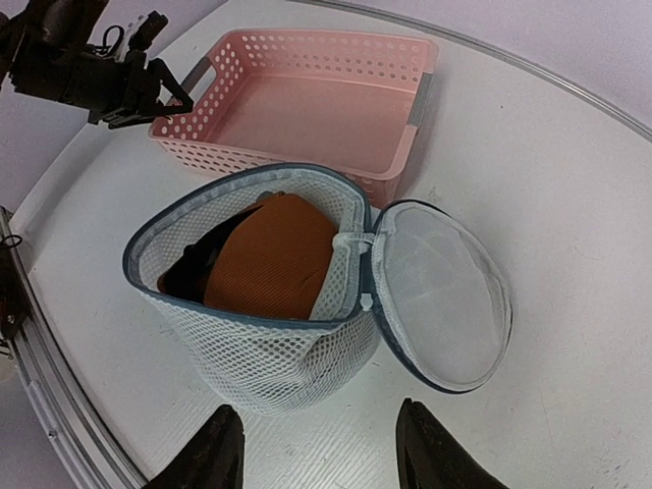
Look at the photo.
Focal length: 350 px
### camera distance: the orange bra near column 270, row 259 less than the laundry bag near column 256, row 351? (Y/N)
N

